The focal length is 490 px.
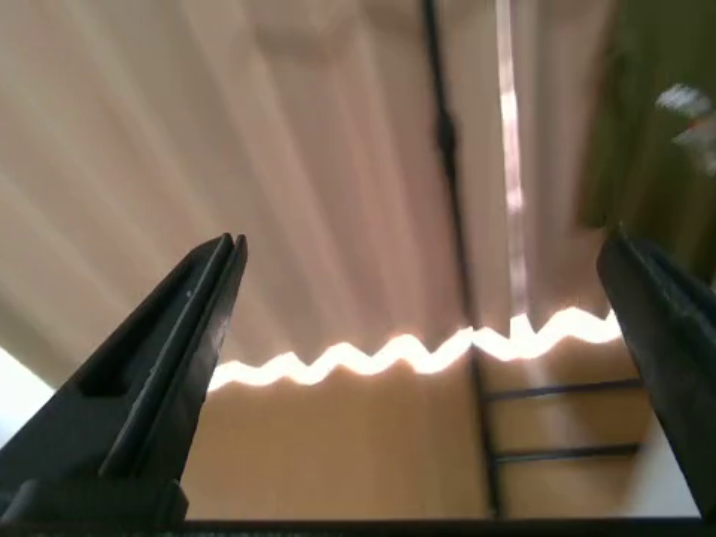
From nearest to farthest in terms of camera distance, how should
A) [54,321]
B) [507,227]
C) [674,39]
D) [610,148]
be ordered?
[674,39] < [610,148] < [507,227] < [54,321]

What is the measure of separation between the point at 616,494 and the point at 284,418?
809mm

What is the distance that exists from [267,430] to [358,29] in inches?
39.20

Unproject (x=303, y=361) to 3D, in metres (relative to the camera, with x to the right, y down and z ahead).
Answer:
(-0.152, 0.261, 1.369)

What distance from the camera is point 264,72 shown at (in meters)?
0.802

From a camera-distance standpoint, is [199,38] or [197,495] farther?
[197,495]

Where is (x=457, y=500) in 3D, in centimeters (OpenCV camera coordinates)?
(21.6, 50.5, 103.8)

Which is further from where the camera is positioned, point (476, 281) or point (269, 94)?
point (476, 281)

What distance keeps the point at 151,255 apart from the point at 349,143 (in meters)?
0.527

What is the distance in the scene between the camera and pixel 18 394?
54.89 inches

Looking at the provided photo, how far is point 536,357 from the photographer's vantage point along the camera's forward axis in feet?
4.022

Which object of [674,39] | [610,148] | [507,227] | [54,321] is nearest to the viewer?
[674,39]

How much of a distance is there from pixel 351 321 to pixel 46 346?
838 millimetres

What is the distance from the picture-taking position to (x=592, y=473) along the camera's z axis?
0.996 metres

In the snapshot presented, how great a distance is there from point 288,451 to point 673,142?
106.5 cm

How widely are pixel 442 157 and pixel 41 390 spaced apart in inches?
56.17

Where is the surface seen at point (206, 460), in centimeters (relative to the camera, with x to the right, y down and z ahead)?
(-39.4, 50.1, 127.9)

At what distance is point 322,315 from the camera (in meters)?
1.252

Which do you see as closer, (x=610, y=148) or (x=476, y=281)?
(x=610, y=148)

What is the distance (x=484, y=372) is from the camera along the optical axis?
4.062 ft

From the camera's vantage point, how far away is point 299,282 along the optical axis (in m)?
1.167

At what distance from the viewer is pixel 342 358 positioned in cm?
136.9

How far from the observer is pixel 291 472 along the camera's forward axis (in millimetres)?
1191
